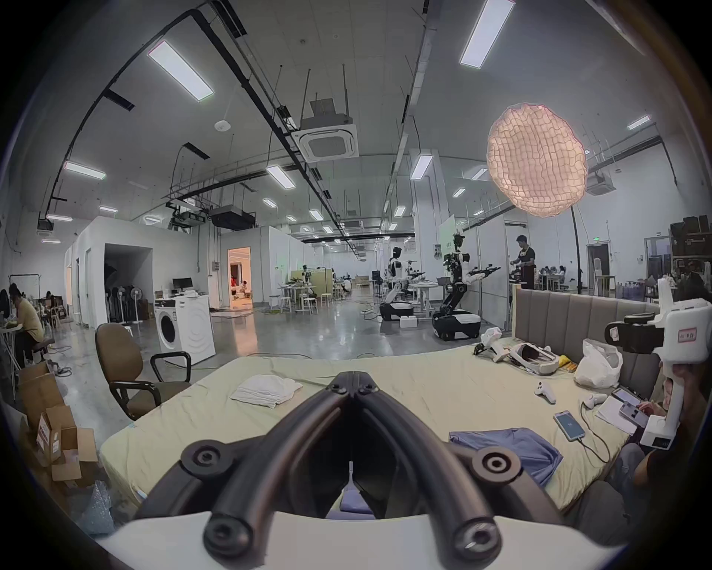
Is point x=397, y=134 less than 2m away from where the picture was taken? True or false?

false

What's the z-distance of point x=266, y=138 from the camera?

The camera is separated from point x=266, y=138 by 4.62m.

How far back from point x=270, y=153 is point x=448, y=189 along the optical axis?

Depth-wise, point x=448, y=189 exceeds point x=270, y=153 by 2.09m.

